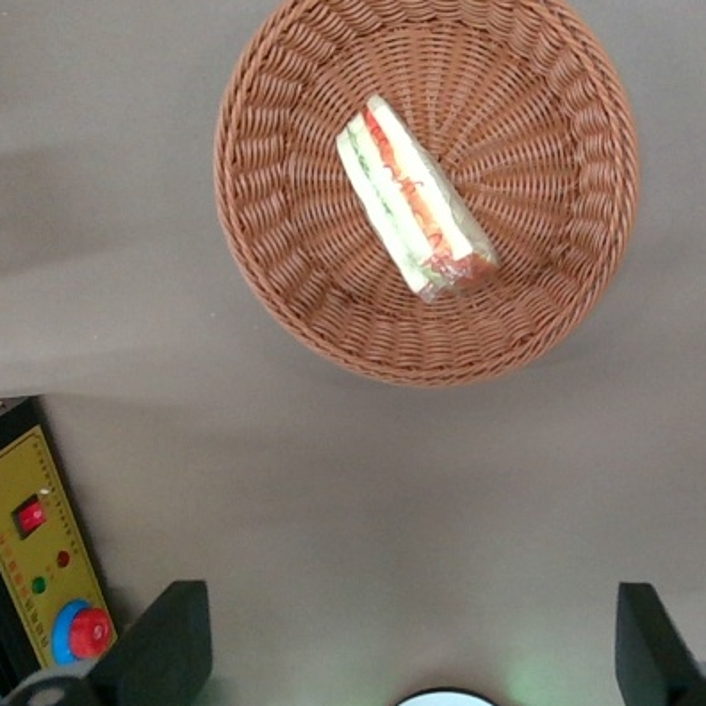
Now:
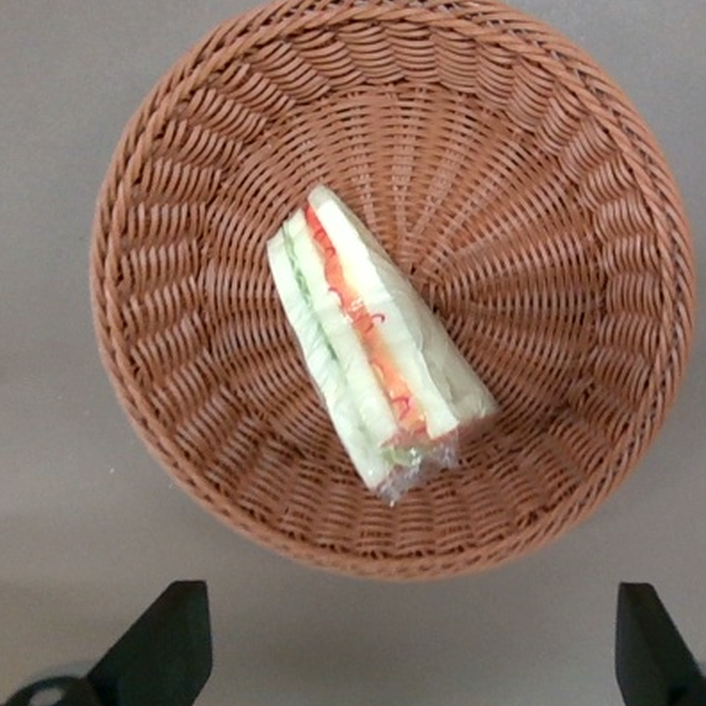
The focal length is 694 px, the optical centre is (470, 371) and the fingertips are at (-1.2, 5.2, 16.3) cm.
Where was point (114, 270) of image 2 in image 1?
[231, 153]
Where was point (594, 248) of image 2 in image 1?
[571, 145]
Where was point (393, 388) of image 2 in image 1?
[429, 228]
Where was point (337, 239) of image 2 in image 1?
[389, 132]
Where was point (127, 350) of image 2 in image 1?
[237, 213]
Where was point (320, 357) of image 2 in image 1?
[378, 212]
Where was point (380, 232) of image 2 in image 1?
[417, 131]
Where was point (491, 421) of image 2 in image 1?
[494, 272]
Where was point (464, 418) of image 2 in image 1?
[477, 252]
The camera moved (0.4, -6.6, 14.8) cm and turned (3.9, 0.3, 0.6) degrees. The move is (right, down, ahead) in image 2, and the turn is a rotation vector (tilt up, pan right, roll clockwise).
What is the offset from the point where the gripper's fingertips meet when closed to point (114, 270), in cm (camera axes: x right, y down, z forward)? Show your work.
Match in image 1: (231, 153)
Lens distortion: small
Without the rotation = (231, 153) rotated by (-3.9, -0.3, -0.6) degrees = (229, 206)
Disparity in x = 229 - 114 = 115 px
Pixels from centre = 229 - 470 = -241 px
Depth = (focal length · move right - pixels from centre · move ahead) / disparity = (694 · 0.4 - (-241) · 14.8) / 115 = (277.6 - (-3566.8)) / 115 = 3844.4 / 115 = 33.4 cm
Right of the camera = (x - centre x) · depth / focal length = (114 - 470) · 33.4 / 694 = -17.1 cm
Down from the camera = (y - centre y) · depth / focal length = (270 - 371) · 33.4 / 694 = -4.9 cm
From the fingertips = (right, down, depth) - fingertips = (-17.1, -4.9, 33.4) - (-1.2, 5.2, 16.3) = (-15.9, -10.1, 17.1) cm
If I closed now, would that point be between the fingertips? no
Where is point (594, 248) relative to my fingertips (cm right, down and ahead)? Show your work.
Match in image 1: (571, 145)
Lens distortion: small
Without the rotation = (571, 145) rotated by (-3.9, -0.3, -0.6) degrees = (563, 195)
Disparity in y = 195 - 248 = -53 px
Pixels from centre = 195 - 371 = -176 px
Depth = (focal length · move down - pixels from centre · move ahead) / disparity = (694 · (-6.6) - (-176) · 14.8) / (-53) = (-4580.4 - (-2604.8)) / (-53) = -1975.6 / (-53) = 37.3 cm
Right of the camera = (x - centre x) · depth / focal length = (594 - 470) · 37.3 / 694 = 6.7 cm
Down from the camera = (y - centre y) · depth / focal length = (248 - 371) · 37.3 / 694 = -6.6 cm
From the fingertips = (right, down, depth) - fingertips = (6.7, -6.6, 37.3) - (-1.2, 5.2, 16.3) = (7.9, -11.8, 21.0) cm
If I closed now, would that point be between the fingertips? no
